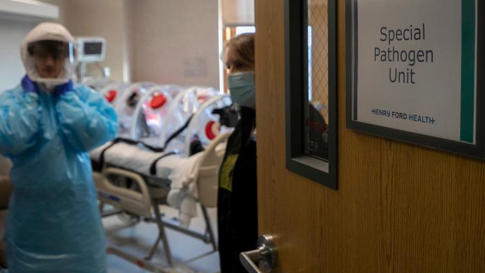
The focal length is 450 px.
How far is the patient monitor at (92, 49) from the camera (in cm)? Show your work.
Opposite edges: (76, 47), (106, 47)
Actual size ~ 31.2 cm
Apparent size = 106 - 76 = 30 px
Distance from the camera = focal length * actual size / apparent size = 450 * 31.2 / 30 = 468.0 cm
